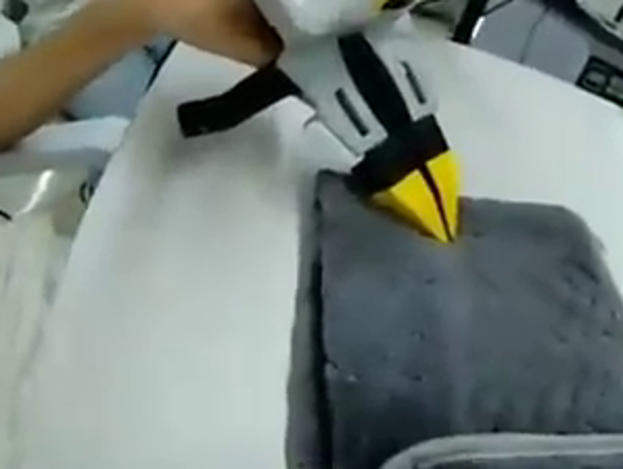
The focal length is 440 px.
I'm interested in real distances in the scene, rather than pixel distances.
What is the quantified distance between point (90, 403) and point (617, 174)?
519mm

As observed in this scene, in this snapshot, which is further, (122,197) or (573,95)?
(573,95)

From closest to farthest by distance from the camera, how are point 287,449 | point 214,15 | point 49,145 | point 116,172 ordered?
point 287,449, point 214,15, point 116,172, point 49,145

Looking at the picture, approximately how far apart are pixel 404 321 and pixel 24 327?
0.23 m

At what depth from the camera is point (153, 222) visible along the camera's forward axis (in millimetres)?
222

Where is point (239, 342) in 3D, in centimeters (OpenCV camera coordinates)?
(-3.1, 4.4, 18.1)

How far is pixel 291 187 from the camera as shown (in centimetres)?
26.2

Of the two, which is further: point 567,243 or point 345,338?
point 567,243

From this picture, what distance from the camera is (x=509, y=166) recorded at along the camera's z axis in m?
0.34

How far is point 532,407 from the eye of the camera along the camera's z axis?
153 mm

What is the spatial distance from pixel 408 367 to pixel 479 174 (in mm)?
210

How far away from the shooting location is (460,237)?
0.766 ft

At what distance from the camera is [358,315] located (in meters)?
0.18

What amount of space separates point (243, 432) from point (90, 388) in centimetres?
6.4

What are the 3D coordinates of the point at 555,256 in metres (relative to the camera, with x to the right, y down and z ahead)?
(0.137, 0.011, 0.224)

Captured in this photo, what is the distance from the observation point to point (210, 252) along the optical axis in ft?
0.70

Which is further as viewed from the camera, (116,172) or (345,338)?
(116,172)

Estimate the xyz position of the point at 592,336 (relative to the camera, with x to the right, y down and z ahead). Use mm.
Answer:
(138, 49, 183)

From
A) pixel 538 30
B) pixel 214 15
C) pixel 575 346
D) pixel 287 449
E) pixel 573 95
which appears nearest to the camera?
pixel 287 449

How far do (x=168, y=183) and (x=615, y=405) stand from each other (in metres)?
0.26

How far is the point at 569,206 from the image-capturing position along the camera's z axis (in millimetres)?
323

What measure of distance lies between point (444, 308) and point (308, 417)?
77mm

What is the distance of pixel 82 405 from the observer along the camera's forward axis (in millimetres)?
146
